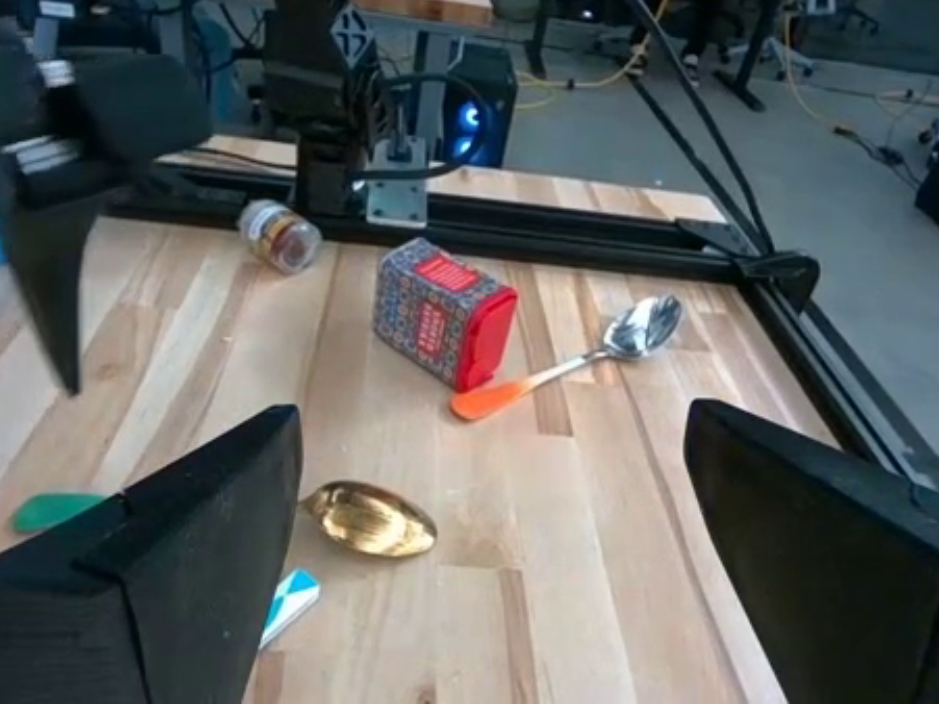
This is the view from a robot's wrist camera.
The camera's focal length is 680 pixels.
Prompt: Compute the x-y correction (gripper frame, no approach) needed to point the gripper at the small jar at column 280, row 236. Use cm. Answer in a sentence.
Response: The sideways and vertical offset from the gripper's axis to the small jar at column 280, row 236 is 13.6cm left and 5.9cm down.

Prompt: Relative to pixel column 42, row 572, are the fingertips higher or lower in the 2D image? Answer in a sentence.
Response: The fingertips are higher in the 2D image.

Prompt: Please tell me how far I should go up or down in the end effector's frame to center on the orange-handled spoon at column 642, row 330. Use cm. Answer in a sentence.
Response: The up/down offset of the orange-handled spoon at column 642, row 330 from the tool axis, in the end effector's frame, is 11.7cm down.

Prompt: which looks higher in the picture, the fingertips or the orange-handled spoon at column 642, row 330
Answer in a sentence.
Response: The orange-handled spoon at column 642, row 330 is higher in the picture.

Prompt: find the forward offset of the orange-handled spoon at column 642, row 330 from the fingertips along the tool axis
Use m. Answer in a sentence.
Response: The forward distance from the fingertips along the tool axis to the orange-handled spoon at column 642, row 330 is 0.358m.

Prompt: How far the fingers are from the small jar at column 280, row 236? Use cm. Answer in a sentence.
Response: The gap from the gripper tips to the small jar at column 280, row 236 is around 42.7cm.

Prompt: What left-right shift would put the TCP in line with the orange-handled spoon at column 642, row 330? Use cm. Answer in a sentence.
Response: The arm's lateral step to align the jaws with the orange-handled spoon at column 642, row 330 is 12.8cm right.

